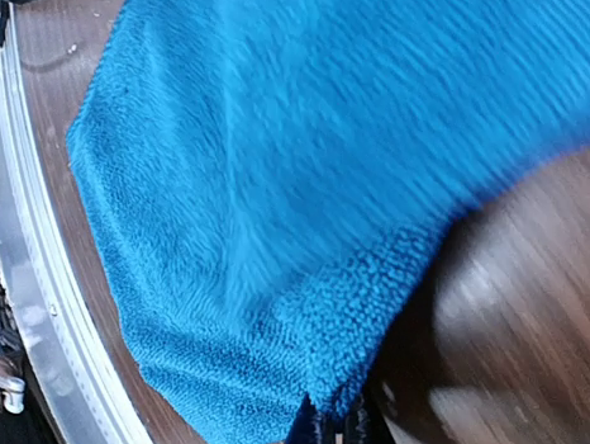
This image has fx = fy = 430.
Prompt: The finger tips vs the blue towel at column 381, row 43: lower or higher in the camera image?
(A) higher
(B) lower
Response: (B) lower

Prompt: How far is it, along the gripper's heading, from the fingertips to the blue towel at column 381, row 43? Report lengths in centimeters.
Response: 1.1 centimetres.

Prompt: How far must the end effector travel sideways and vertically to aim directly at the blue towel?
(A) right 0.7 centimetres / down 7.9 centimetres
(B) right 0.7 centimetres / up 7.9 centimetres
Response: (B) right 0.7 centimetres / up 7.9 centimetres

